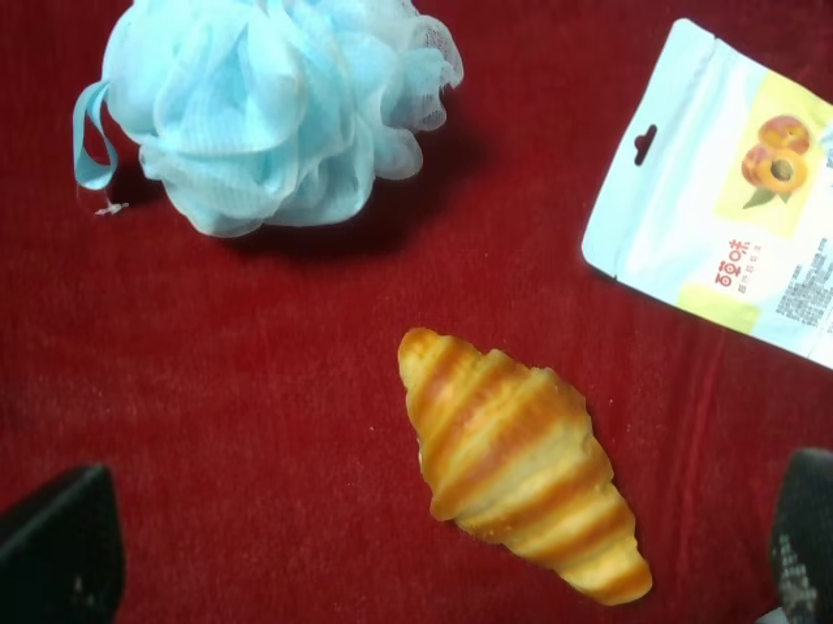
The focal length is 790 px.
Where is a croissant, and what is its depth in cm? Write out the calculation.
Position in the image: (516, 468)
Edge pixels: (486, 541), (567, 384)
Apparent span = √((567 - 486)² + (541 - 384)²) = 177 px
True span ≈ 7.9 cm
Distance from the camera = focal length × true span / apparent span = 790 × 7.9 / 177 = 35.3 cm
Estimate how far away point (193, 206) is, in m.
0.344
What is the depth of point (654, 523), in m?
0.380
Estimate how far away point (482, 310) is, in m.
0.394
